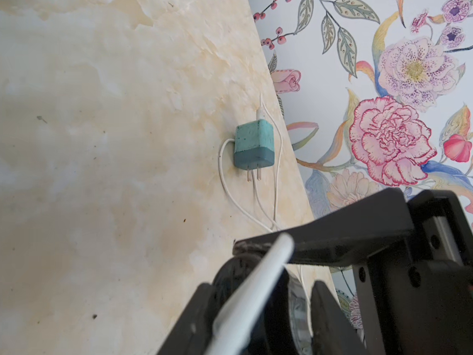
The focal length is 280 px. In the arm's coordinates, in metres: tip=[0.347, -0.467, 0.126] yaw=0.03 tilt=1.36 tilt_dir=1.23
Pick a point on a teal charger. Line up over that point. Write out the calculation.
Teal charger: at (255, 150)
Spot straight below the gripper: (69, 325)
Offset right in the picture ≈ 0.112 m
Offset up in the picture ≈ 0.162 m
Picture right, in the arm's axes = (cos(yaw), sin(yaw)) = (cos(0.03), sin(0.03)) = (1.000, 0.030)
Picture up, in the arm's axes = (-sin(yaw), cos(yaw)) = (-0.030, 1.000)
Move = offset right × picture right + offset up × picture up = 0.112 × (1.000, 0.030) + 0.162 × (-0.030, 1.000) = (0.107, 0.165) m
Target = tip + move = (0.347, -0.467) + (0.107, 0.165) = (0.454, -0.302) m
Length of the move = √(0.107² + 0.165²) = 0.197 m
Lined up before the move (within 0.02 m)? 0.197 ≥ 0.02, so no
